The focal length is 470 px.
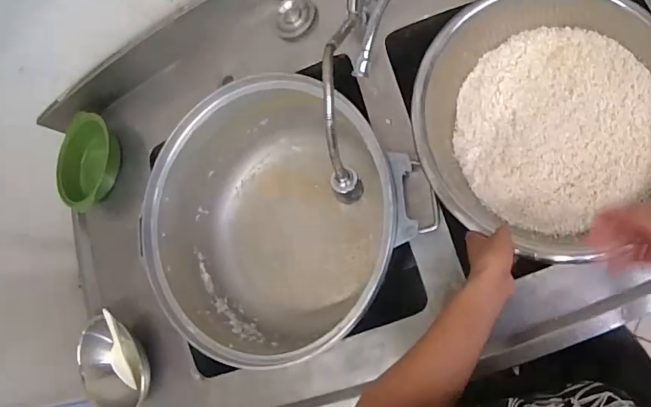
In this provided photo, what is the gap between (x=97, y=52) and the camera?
818 mm

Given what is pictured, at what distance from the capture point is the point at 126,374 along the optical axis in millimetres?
836

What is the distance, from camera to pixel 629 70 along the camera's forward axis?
650 mm

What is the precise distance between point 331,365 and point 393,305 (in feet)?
0.444

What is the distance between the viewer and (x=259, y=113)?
3.001 ft

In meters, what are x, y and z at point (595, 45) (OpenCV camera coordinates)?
(0.460, -0.290, 0.683)

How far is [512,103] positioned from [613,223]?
0.359 meters

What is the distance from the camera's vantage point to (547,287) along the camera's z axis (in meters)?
0.596

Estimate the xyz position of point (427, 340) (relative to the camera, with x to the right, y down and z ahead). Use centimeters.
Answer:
(11.0, 15.5, 49.8)

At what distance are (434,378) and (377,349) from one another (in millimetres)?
209

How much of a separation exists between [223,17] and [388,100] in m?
0.399

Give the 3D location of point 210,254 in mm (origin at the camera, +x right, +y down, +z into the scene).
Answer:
(-254, 107, 985)

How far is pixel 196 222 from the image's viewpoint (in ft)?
3.090

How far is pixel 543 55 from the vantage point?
2.372 feet

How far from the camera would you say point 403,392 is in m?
0.455

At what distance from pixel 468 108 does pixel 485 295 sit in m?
0.370

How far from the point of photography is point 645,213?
1.261ft
